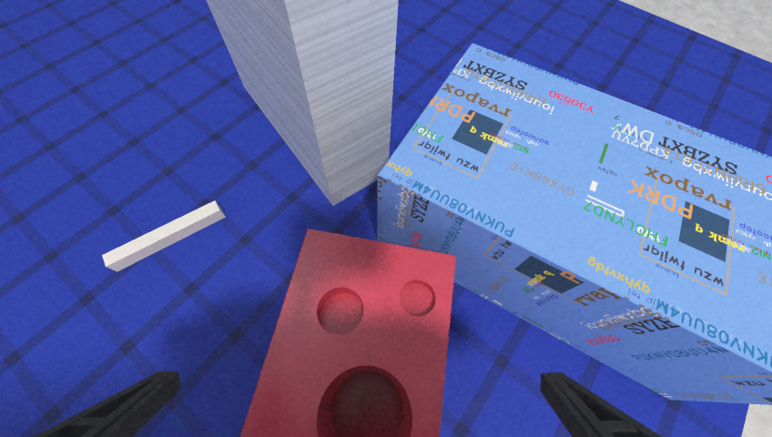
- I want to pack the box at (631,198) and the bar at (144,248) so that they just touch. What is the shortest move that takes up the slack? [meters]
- 0.116 m
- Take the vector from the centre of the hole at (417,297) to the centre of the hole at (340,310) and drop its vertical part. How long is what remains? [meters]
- 0.038 m
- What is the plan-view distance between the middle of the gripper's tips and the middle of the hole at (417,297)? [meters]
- 0.044 m
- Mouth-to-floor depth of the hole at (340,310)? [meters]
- 0.012 m
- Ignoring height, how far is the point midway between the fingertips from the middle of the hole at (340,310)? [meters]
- 0.033 m
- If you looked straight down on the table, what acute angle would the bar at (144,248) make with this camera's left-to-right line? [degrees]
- 34 deg
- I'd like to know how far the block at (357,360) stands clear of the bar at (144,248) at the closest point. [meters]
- 0.087 m
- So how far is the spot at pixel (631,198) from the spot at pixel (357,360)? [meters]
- 0.156 m
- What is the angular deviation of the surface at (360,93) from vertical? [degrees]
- 0 deg
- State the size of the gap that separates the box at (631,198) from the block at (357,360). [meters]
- 0.011 m
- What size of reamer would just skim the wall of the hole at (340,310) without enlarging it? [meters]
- 0.022 m
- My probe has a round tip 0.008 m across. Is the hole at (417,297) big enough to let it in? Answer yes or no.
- yes
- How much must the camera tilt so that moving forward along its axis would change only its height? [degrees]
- 27 deg
